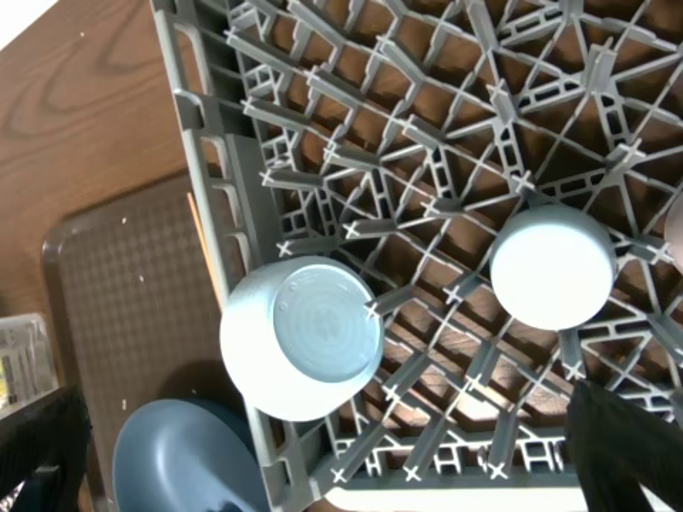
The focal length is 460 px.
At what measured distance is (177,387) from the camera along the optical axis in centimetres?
49.1

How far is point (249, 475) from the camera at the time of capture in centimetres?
45.8

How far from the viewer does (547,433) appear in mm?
336

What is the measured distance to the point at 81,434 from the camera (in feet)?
0.31

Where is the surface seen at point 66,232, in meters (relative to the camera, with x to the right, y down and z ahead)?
(-0.334, -0.028, 0.550)

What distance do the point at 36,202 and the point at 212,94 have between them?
0.35 m

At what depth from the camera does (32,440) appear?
78 mm

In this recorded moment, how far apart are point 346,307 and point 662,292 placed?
0.20 metres

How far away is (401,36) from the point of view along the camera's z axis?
361mm

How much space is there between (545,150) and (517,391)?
17.9 centimetres

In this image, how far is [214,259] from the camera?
335 mm

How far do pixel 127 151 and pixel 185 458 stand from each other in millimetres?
341

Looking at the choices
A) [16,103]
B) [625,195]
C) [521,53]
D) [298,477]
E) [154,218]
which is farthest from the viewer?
[16,103]

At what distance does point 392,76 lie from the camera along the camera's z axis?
1.210 feet

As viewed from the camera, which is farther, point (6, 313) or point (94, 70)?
point (6, 313)

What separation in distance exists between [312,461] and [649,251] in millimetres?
290

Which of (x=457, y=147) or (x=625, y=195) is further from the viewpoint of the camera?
(x=457, y=147)

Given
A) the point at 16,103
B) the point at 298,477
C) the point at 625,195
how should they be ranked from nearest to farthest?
the point at 625,195
the point at 298,477
the point at 16,103

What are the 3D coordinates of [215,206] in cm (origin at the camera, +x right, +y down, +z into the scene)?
(-9.4, -3.6, 34.1)

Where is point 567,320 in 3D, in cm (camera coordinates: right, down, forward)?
(11.3, 3.2, 23.3)

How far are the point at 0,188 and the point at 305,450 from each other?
549mm

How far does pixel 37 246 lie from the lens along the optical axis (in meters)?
0.58

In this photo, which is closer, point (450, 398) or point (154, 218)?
point (450, 398)
